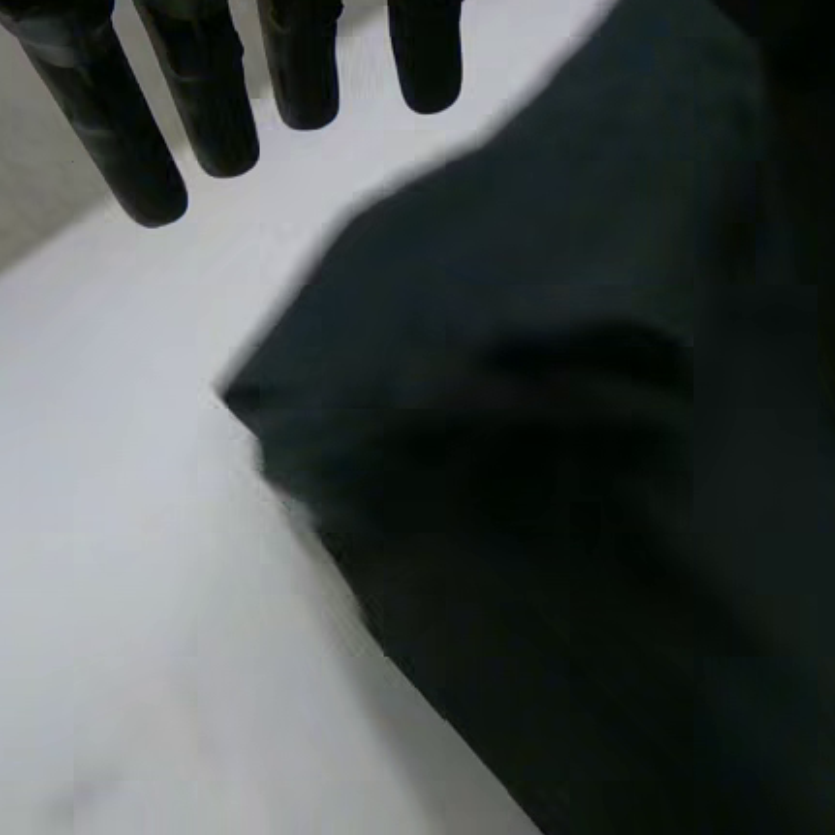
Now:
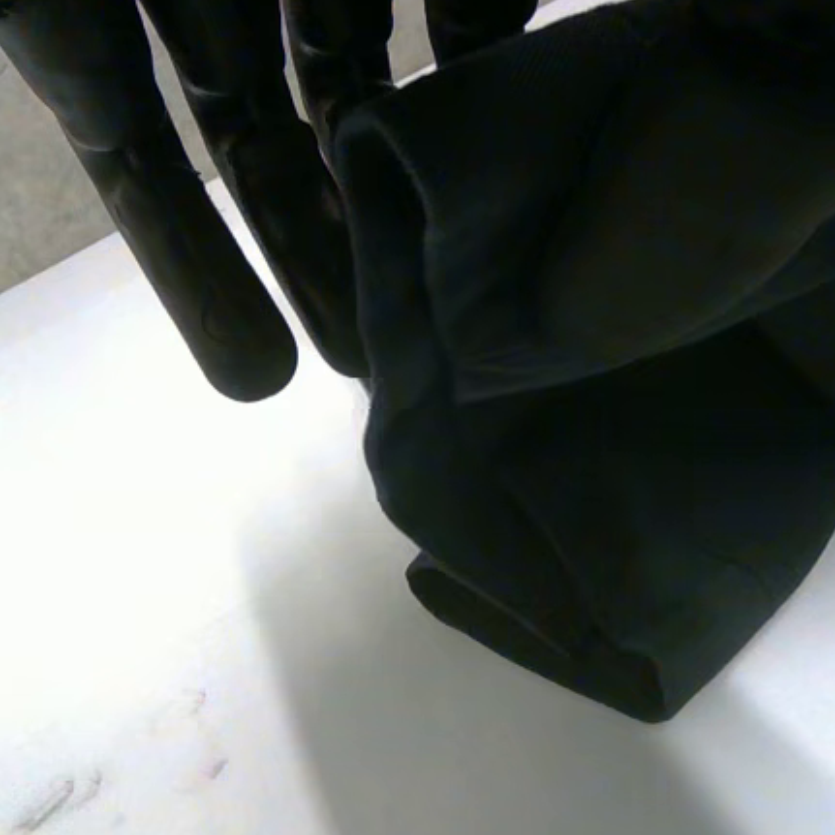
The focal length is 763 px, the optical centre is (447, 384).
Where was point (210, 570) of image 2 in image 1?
[185, 580]
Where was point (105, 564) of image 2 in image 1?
[90, 583]
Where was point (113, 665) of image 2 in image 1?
[111, 674]
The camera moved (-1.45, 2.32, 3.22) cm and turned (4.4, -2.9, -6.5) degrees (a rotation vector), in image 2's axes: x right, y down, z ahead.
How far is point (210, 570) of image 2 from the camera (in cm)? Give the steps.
Same point in image 1: (185, 580)
Lens distortion: small
Corrected for the turn = (185, 580) rotated by (-4.4, 2.9, 6.5) degrees = (199, 611)
Parallax in y = 611 - 570 = 41 px
Pixels from centre = 611 - 384 = 227 px
Depth = (focal length × move down - pixels from centre × move ahead) / parallax = (763 × 2.32 - 227 × 3.22) / 41 = (1770.16 - 730.94) / 41 = 1039.22 / 41 = 25.3 cm
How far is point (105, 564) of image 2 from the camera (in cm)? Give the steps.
Same point in image 1: (90, 583)
Lens distortion: small
Corrected for the turn = (90, 583) rotated by (-4.4, 2.9, 6.5) degrees = (106, 602)
Parallax in y = 602 - 564 = 38 px
Pixels from centre = 602 - 384 = 218 px
Depth = (focal length × move down - pixels from centre × move ahead) / parallax = (763 × 2.32 - 218 × 3.22) / 38 = (1770.16 - 701.96) / 38 = 1068.2 / 38 = 28.1 cm
